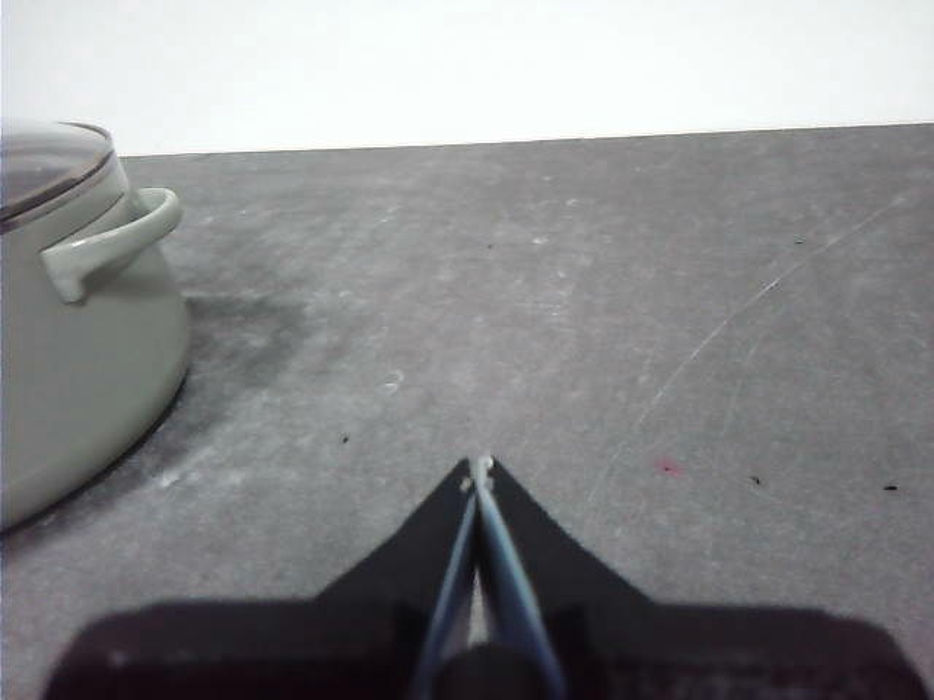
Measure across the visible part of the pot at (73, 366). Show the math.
Physical size ~ 18.6 cm
Edges: (94, 126), (94, 477)
Apparent size = 477 - 126 = 351 px
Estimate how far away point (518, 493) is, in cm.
11.3
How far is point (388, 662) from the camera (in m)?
0.052
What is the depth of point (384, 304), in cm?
45.8
